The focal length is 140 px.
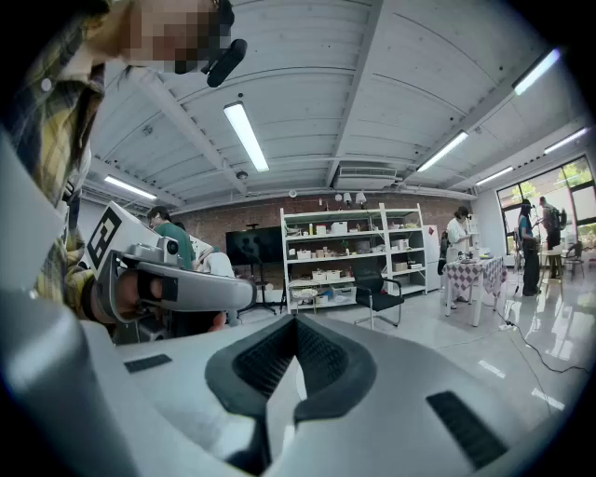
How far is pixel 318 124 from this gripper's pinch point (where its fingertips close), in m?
2.35

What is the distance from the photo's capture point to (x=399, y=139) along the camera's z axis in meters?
1.78

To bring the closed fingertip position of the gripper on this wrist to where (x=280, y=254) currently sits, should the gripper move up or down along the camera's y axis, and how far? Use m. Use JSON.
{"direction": "down", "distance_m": 0.143}

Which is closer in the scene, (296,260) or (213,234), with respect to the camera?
(296,260)

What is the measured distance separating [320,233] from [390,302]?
159.5 centimetres

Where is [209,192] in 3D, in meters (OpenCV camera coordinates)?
(-2.285, -1.370, 3.210)

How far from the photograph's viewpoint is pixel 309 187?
122.95 inches

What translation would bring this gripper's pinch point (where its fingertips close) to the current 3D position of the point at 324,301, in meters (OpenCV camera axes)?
(0.505, 0.995, 2.380)

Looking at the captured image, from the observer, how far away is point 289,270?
9.540ft

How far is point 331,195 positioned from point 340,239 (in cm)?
108.0

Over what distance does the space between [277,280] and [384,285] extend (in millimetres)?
2248

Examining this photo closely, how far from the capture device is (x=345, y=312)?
232.1cm

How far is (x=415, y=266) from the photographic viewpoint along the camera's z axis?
2419mm

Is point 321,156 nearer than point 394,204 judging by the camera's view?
Yes

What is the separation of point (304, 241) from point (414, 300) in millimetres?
2584

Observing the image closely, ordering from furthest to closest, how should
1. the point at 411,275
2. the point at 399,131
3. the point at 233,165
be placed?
1. the point at 411,275
2. the point at 233,165
3. the point at 399,131

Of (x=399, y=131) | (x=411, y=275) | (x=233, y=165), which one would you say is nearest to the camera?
(x=399, y=131)

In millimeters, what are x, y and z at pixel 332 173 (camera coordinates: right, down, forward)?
(726, -1465, 2677)

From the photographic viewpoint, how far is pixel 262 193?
3.17 m

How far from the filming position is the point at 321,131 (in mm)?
1779

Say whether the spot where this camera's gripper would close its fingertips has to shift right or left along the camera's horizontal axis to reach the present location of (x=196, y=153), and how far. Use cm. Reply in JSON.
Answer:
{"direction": "left", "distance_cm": 168.6}

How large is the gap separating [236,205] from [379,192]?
3.56 m

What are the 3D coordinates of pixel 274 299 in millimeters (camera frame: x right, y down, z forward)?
(-528, 1236, 3047)

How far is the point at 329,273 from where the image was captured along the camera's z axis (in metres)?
2.55

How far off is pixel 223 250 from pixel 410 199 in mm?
5004

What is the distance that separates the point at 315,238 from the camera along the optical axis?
8.565 ft

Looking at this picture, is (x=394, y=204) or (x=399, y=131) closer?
(x=399, y=131)
